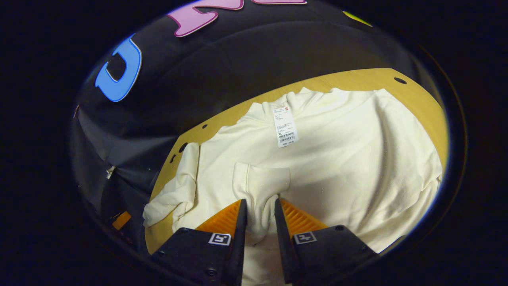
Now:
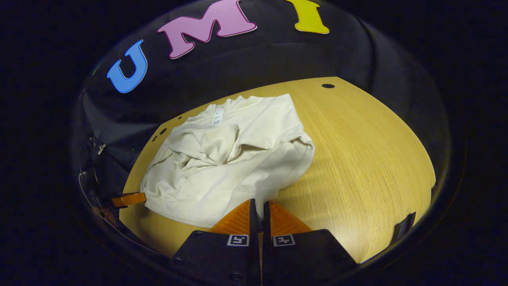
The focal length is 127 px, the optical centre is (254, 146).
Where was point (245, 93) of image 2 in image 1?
[303, 84]
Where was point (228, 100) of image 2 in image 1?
[290, 94]
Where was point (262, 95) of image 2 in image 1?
[337, 88]
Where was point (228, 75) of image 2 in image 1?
[276, 57]
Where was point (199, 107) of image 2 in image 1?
[231, 108]
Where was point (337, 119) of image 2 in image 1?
out of view
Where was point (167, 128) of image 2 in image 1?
[189, 143]
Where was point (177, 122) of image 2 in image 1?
[203, 134]
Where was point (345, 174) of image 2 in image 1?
out of view
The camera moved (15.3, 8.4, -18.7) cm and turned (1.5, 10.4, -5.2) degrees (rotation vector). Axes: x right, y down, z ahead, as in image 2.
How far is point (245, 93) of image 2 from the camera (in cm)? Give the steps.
In image 1: (303, 84)
Lens distortion: too large to triangulate
Depth by eye ≈ 55.3 cm
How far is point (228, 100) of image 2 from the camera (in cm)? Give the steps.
In image 1: (290, 94)
Lens distortion: too large to triangulate
Depth by eye ≈ 49.6 cm
